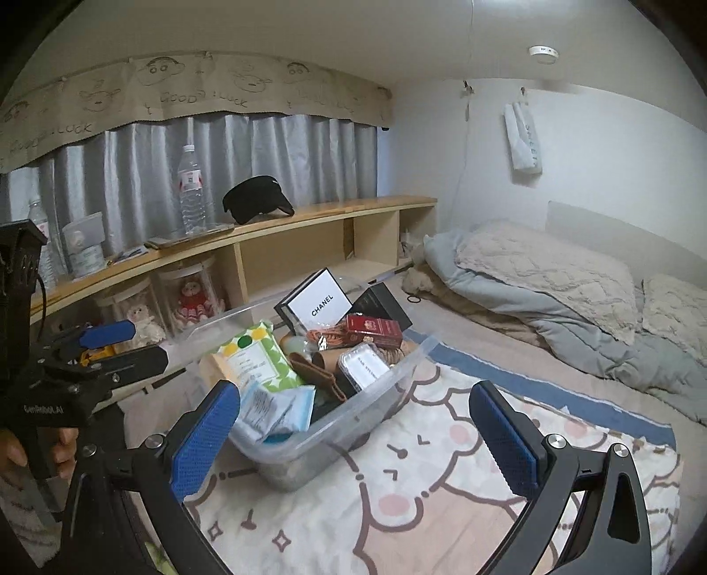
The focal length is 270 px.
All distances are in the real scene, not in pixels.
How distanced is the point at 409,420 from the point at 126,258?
70.9cm

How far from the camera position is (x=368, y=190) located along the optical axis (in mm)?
1348

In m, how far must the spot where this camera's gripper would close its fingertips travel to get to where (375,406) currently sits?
0.337

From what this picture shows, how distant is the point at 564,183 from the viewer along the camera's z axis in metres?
0.813

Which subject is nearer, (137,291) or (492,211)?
(137,291)

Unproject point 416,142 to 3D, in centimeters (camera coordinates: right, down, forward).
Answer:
(32.0, -84.4, 121.8)

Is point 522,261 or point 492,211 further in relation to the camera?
point 492,211

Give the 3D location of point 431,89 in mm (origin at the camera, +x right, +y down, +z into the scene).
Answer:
(383, -1087, 1027)

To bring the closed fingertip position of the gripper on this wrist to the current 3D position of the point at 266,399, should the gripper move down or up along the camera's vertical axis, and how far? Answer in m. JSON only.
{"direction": "down", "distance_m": 0.075}

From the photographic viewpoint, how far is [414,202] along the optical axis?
44.85 inches

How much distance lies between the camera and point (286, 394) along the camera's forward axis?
297 millimetres

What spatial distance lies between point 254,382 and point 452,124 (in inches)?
53.12

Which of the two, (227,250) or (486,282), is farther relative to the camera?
(486,282)

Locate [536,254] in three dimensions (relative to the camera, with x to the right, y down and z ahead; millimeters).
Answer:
(605, -166, 755)

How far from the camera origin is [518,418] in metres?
0.079

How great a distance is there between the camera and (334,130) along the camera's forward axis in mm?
1040

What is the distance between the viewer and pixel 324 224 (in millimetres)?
1140

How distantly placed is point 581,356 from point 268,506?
0.836m

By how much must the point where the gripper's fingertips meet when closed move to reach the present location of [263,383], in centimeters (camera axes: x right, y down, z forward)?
(-12.4, 6.9, 21.1)

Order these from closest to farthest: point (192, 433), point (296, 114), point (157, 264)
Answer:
point (192, 433), point (157, 264), point (296, 114)

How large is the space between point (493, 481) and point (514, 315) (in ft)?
1.770

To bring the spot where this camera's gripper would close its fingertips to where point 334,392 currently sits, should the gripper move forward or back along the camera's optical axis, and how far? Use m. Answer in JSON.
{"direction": "forward", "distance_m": 0.198}

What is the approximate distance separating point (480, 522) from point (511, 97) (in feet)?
4.700

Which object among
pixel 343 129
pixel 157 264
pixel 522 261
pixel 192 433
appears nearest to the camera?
pixel 192 433

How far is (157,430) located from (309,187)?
1.015 meters

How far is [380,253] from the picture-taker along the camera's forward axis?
3.959ft

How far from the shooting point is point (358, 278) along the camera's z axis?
1072mm
